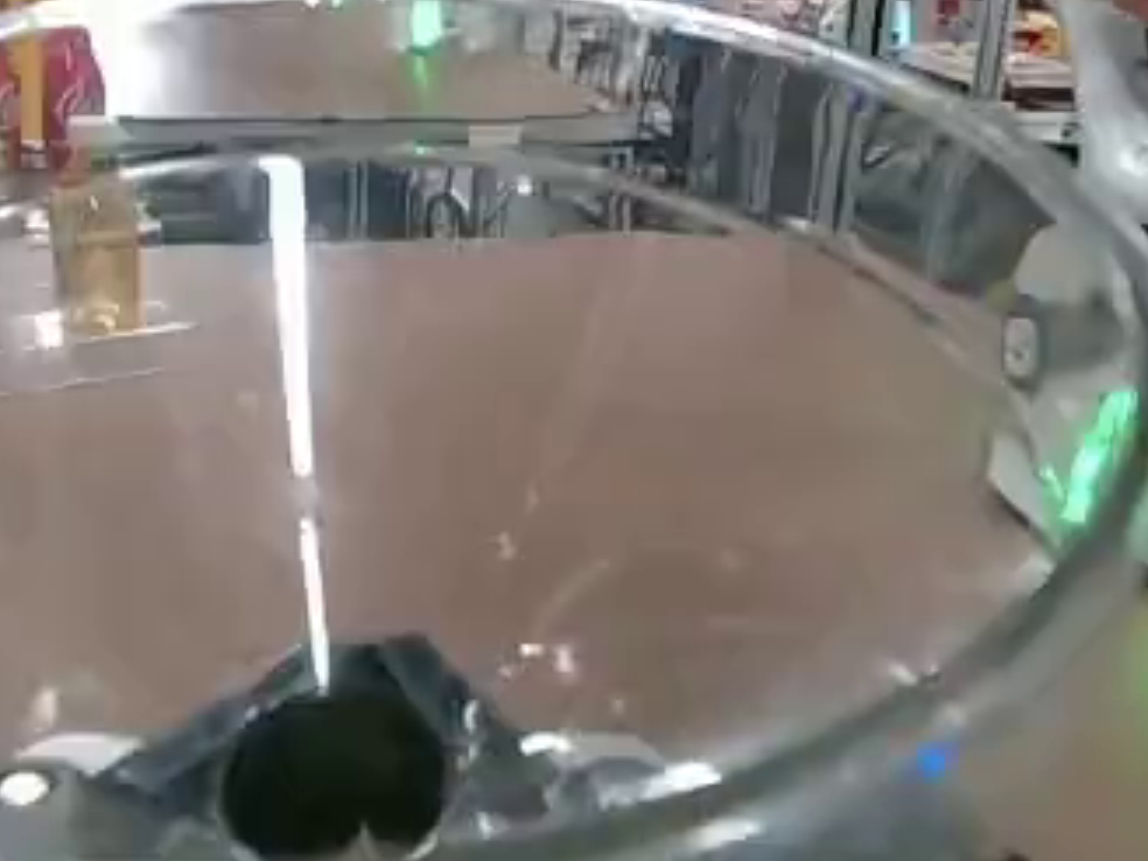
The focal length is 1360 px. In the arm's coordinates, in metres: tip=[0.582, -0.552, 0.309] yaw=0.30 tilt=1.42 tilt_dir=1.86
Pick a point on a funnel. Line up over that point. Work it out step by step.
Funnel: at (271, 439)
Spot straight below the gripper: (375, 683)
Error right in the picture: about -0.014 m
Error up in the picture: about 0.010 m
Picture right, in the arm's axes = (cos(yaw), sin(yaw)) = (cos(0.30), sin(0.30)) = (0.955, 0.296)
Picture up, in the arm's axes = (-sin(yaw), cos(yaw)) = (-0.296, 0.955)
Move = error right * picture right + error up * picture up = -0.014 * (0.955, 0.296) + 0.010 * (-0.296, 0.955) = (-0.016, 0.005) m
Target = tip + move = (0.582, -0.552) + (-0.016, 0.005) = (0.566, -0.547) m
Length of the move = sqrt((-0.016)^2 + 0.005^2) = 0.017 m
Lined up already (within 0.02 m)? 0.017 < 0.02, so yes
